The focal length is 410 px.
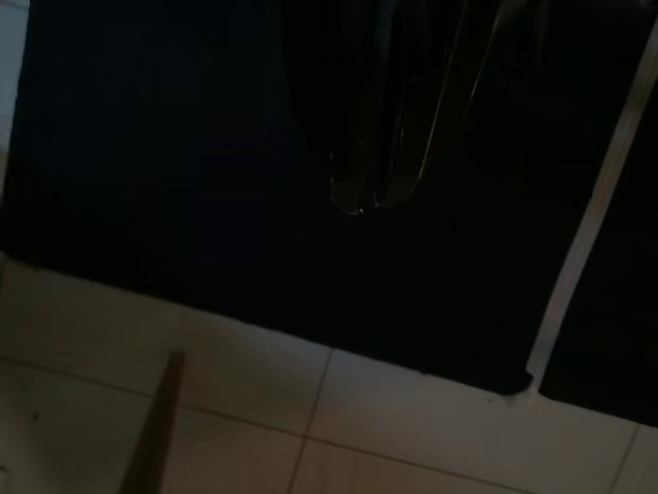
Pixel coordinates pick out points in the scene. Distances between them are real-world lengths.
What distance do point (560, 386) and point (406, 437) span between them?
292mm

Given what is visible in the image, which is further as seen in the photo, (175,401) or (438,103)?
(175,401)

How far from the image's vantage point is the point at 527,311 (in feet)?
2.298

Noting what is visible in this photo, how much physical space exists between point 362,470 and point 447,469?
0.160m

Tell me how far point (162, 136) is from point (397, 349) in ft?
1.731

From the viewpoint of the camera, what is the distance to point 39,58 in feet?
2.064

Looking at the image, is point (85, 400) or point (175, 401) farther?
point (85, 400)

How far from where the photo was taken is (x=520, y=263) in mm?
685

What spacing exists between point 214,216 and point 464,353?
488mm

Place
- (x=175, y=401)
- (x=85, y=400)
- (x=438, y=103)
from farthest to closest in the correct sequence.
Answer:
(x=85, y=400), (x=175, y=401), (x=438, y=103)

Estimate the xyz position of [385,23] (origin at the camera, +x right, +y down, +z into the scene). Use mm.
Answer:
(8, -35, 61)

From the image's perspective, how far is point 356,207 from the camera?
3.60 inches

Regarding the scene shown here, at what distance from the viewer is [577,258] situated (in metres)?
0.685

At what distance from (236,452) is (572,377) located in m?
0.625

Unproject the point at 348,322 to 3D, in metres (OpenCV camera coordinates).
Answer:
(0.029, 0.115, 0.705)

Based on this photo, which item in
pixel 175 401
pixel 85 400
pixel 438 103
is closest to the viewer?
pixel 438 103

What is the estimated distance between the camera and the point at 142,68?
0.632m

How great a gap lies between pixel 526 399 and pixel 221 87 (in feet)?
2.453

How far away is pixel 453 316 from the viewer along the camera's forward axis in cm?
70.1

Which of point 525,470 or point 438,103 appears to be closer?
point 438,103

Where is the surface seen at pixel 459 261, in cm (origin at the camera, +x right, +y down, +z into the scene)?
(21.4, 1.0, 68.4)

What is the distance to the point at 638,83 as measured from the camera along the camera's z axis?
63.7 cm

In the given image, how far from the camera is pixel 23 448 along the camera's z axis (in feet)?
2.528
